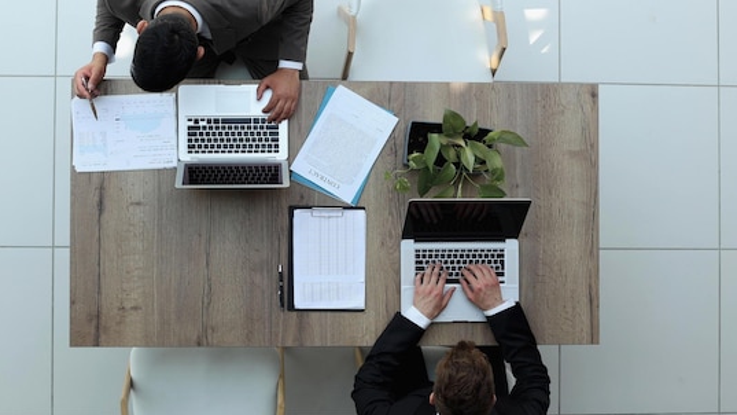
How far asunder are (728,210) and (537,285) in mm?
1303

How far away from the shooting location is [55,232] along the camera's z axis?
113 inches

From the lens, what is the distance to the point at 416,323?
214 cm

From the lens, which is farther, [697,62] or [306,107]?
[697,62]

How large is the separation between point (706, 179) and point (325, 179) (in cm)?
174

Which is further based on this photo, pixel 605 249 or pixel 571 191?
pixel 605 249

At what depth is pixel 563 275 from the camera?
2.23 meters

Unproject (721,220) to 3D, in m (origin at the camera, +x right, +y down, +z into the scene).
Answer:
(1.45, 0.05, 3.05)

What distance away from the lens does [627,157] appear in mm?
3013

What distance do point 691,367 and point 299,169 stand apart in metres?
1.89

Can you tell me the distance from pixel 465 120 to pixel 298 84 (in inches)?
20.3

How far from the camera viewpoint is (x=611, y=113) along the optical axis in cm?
301

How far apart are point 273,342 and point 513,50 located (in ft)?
5.21

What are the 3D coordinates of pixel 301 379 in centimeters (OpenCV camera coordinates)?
(-26, 68, 289)

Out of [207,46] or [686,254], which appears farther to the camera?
[686,254]

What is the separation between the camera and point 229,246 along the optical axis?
216 centimetres

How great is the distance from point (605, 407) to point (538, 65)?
1.40m

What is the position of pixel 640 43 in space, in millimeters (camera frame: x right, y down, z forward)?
(1109, -670, 3020)

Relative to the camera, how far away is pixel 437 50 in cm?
247

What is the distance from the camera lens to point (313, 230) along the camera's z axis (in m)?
2.18

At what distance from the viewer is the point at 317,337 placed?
216cm
